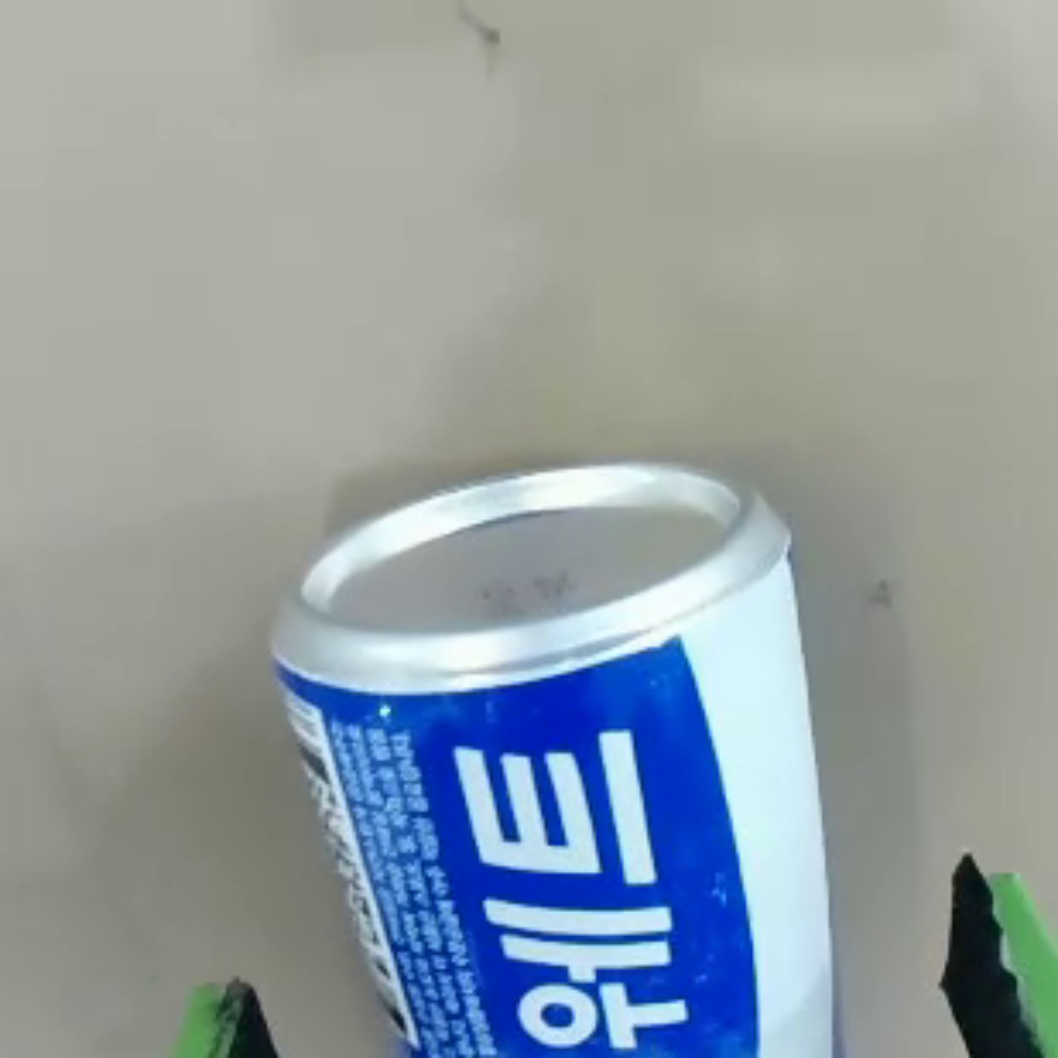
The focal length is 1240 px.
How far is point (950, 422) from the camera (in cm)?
14.1
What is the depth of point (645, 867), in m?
0.105
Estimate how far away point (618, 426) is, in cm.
14.1
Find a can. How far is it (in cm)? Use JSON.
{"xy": [546, 683], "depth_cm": 10.0}
